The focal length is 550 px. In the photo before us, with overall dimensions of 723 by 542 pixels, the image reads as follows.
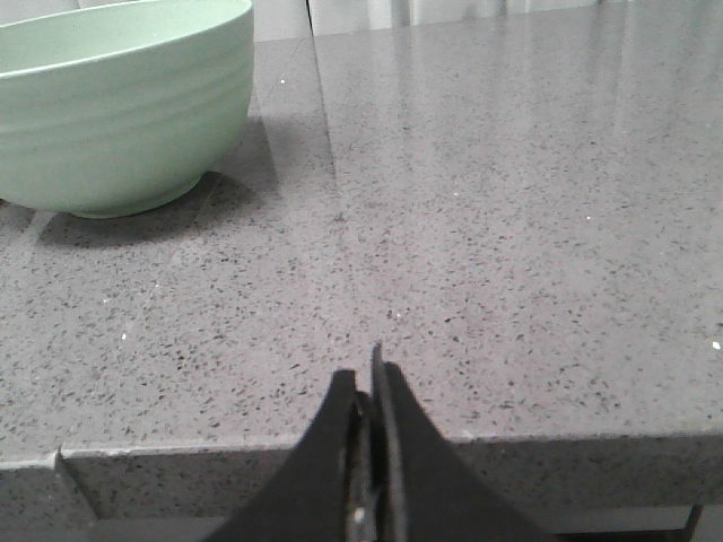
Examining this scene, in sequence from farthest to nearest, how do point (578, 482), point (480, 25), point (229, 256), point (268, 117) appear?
point (480, 25)
point (268, 117)
point (229, 256)
point (578, 482)

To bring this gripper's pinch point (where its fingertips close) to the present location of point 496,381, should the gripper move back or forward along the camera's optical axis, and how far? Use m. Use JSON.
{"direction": "forward", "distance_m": 0.075}

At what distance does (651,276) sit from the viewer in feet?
0.753

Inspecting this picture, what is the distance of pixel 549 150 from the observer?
342 mm

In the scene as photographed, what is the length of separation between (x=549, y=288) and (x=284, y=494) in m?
0.182

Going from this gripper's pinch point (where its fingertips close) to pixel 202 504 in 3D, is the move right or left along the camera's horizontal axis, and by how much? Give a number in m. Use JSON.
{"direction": "left", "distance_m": 0.056}

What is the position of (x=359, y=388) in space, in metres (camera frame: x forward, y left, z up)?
(0.101, 0.000, -0.024)

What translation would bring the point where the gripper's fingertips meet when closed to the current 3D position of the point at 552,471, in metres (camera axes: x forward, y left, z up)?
(0.060, -0.058, -0.035)

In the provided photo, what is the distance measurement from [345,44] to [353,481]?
646 millimetres

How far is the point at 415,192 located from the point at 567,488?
0.587 ft

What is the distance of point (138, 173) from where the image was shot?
0.936 ft

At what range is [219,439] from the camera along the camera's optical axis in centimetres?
18.4

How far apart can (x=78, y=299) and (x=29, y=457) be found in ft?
0.298

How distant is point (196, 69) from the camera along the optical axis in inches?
10.65

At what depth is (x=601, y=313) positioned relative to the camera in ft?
0.702

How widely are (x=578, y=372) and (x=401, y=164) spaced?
19.3cm

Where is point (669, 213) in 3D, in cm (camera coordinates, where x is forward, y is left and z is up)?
(26.6, -14.8, 2.1)

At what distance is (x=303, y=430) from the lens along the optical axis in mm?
183

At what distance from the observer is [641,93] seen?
0.407m

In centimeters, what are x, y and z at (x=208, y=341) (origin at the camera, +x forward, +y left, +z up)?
(22.6, 6.1, -3.4)

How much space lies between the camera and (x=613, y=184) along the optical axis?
29.7 centimetres

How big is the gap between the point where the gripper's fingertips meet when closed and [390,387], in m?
0.018

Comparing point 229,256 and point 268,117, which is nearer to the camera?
point 229,256

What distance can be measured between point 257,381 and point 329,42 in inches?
22.18

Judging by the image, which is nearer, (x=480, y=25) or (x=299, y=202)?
(x=299, y=202)

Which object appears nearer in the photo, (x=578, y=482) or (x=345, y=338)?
(x=578, y=482)

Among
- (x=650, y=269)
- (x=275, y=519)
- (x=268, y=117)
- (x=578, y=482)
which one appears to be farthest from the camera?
(x=268, y=117)
